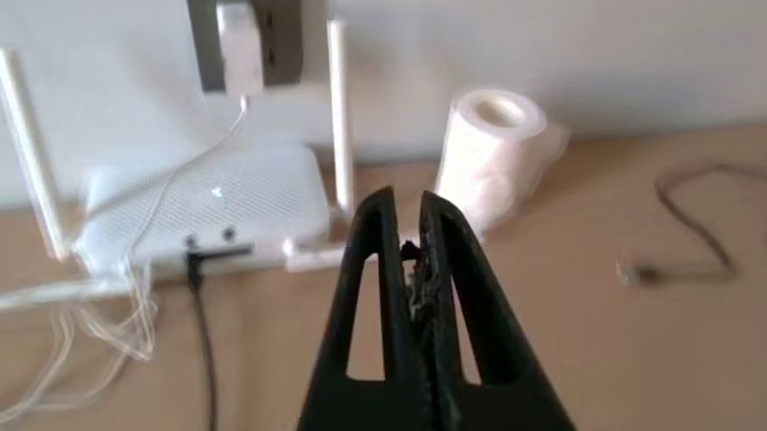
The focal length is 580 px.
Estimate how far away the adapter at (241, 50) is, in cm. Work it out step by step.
Physical span ~ 7.3 cm
Endpoints: (235, 0), (247, 97)
Apparent span = sqrt((247 - 235)**2 + (97 - 0)**2) = 98 px
Distance = focal length * physical span / apparent span = 580 * 7.3 / 98 = 43.2 cm
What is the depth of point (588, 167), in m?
0.603
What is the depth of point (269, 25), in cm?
46.3
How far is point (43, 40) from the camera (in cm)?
43.6
